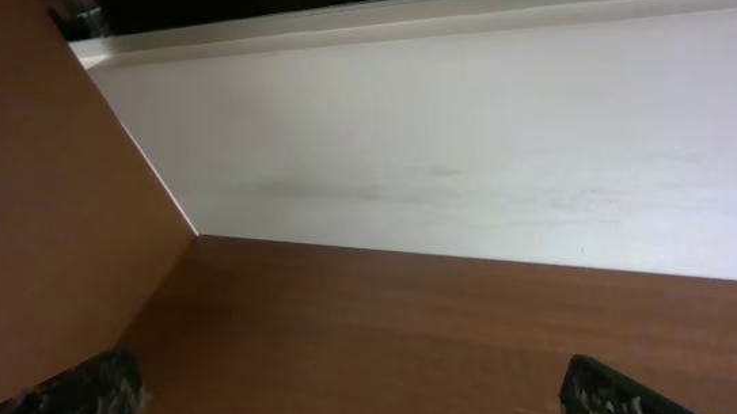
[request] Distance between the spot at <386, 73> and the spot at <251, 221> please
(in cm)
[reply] ~42 centimeters
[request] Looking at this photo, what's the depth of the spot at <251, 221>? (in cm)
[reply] ~82 centimeters
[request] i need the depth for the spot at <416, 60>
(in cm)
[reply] ~51 centimeters
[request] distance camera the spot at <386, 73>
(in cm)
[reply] ~54 centimeters
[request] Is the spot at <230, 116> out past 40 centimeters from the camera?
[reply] Yes
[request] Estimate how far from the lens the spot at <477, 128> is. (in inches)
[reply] ~22 inches
